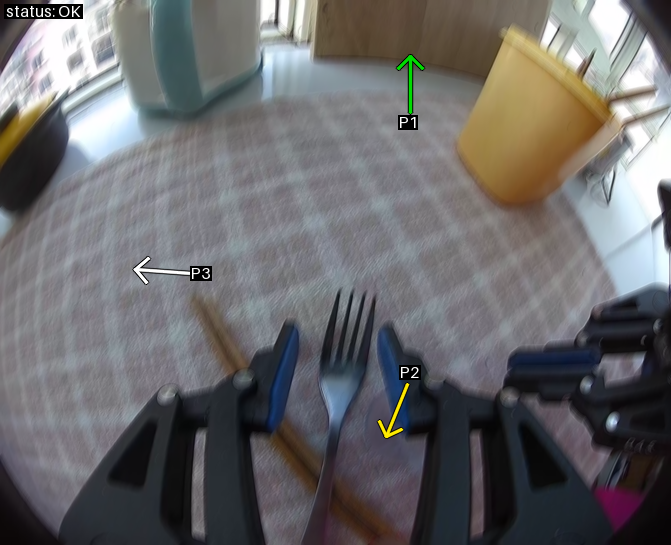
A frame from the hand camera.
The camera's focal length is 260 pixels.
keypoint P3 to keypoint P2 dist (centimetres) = 17.8
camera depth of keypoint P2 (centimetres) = 11.3
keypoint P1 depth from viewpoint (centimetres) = 30.8
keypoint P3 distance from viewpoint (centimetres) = 12.7
